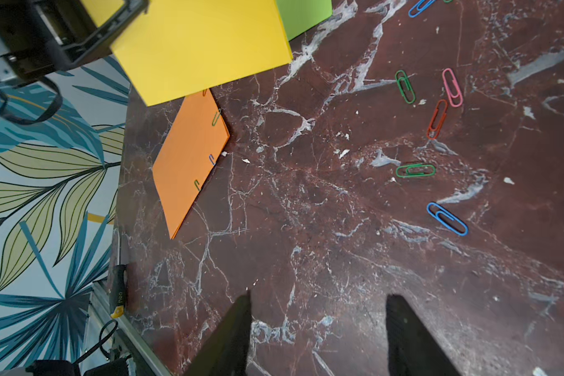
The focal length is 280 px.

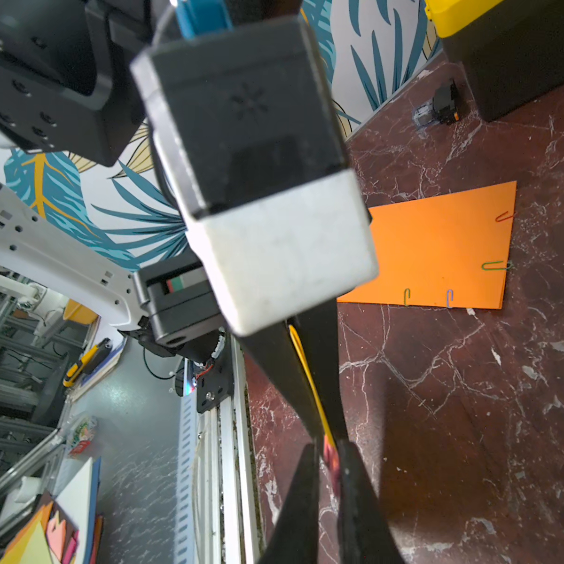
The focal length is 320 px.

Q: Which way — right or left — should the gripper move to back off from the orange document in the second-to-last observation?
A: right
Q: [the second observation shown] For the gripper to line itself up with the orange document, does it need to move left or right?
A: right
